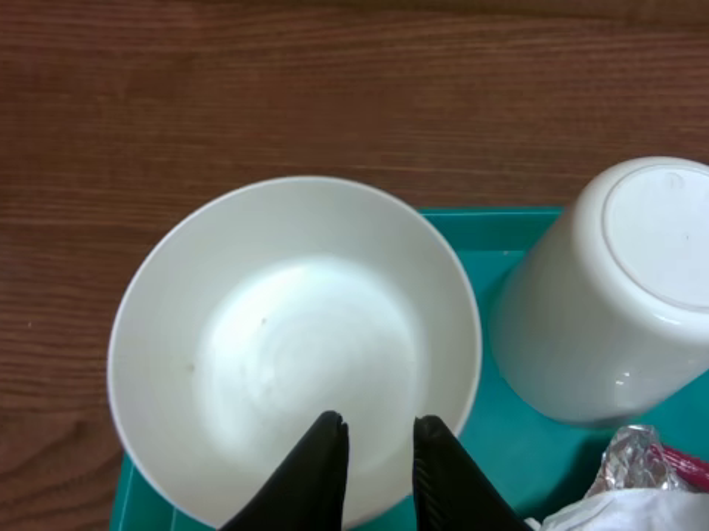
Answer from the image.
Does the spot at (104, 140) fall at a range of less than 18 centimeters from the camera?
nope
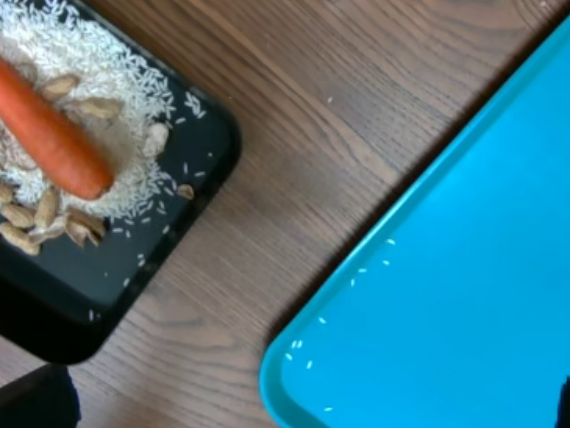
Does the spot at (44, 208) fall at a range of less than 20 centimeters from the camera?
nope
